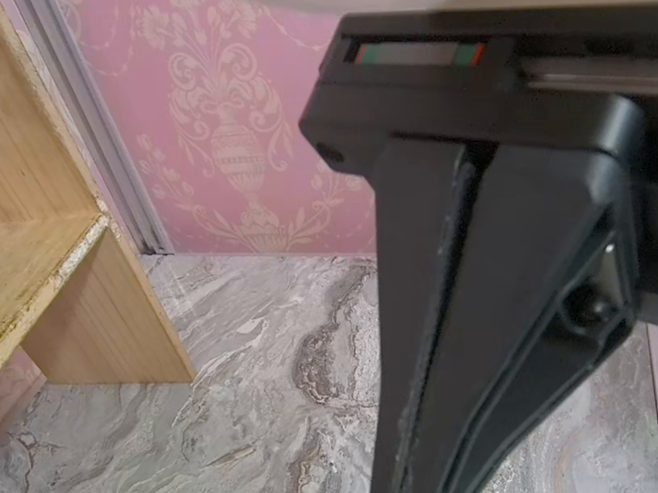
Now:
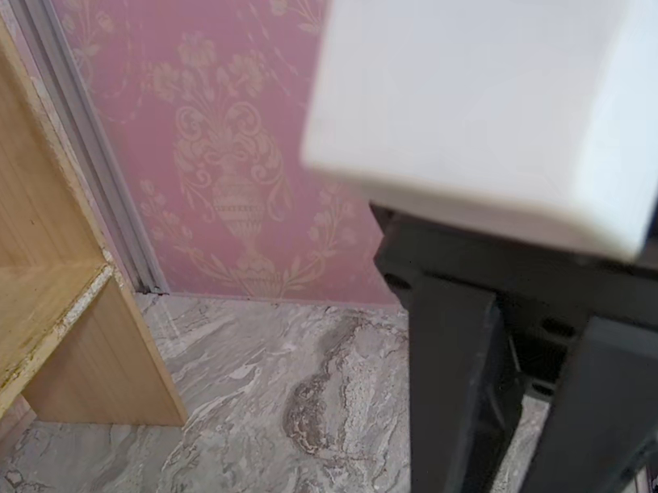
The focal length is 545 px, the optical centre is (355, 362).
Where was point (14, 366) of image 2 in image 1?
[10, 318]
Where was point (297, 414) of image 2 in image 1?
[306, 365]
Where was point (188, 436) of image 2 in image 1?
[197, 391]
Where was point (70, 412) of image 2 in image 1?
[79, 373]
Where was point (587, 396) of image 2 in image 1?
moved
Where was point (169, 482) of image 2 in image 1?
[179, 438]
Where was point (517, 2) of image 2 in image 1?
out of view
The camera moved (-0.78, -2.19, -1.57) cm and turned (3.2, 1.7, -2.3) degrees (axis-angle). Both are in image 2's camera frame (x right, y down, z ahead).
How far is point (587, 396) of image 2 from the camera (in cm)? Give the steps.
Same point in image 1: it moved, so can't triangulate
Depth by eye ≈ 10.6 cm
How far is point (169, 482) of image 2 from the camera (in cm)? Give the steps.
Same point in image 1: (179, 438)
Lens distortion: small, but non-square pixels can throw off triangulation
Depth by eye ≈ 59.5 cm
